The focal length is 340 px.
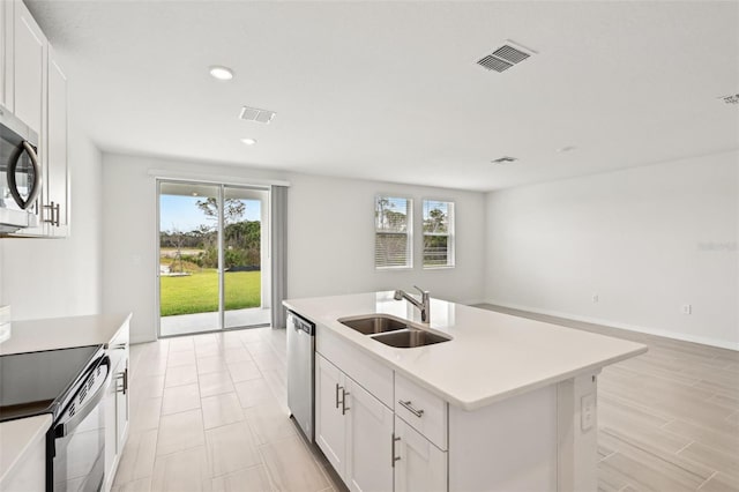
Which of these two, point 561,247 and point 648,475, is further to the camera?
point 561,247

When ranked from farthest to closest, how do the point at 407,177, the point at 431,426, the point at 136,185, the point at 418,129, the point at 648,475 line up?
the point at 407,177 > the point at 136,185 > the point at 418,129 > the point at 648,475 > the point at 431,426

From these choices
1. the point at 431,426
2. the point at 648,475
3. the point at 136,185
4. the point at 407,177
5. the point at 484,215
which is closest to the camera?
the point at 431,426

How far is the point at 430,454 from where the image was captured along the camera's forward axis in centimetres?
122

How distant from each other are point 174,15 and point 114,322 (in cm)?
179

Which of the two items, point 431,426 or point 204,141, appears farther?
point 204,141

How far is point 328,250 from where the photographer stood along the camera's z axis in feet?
20.1

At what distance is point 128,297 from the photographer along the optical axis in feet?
15.4

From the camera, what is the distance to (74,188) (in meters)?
3.38

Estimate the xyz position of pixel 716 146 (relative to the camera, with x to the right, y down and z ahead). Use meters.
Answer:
(4.29, -1.23, 4.26)

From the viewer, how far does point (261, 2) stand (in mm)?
1763

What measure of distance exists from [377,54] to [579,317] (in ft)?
19.4

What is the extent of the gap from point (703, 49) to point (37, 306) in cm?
479

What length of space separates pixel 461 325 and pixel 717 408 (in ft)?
8.59

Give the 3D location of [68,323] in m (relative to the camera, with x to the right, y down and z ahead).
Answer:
(-1.79, 0.46, 2.05)

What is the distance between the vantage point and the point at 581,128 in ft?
11.9

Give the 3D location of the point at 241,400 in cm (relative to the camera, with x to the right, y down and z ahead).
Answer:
(-113, 136, 305)

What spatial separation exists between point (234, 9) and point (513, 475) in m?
2.49

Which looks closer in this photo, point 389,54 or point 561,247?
point 389,54

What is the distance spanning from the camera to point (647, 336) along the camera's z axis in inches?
200

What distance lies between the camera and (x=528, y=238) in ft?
23.1

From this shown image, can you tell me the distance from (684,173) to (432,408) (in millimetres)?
5828

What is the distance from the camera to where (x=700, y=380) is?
11.2ft
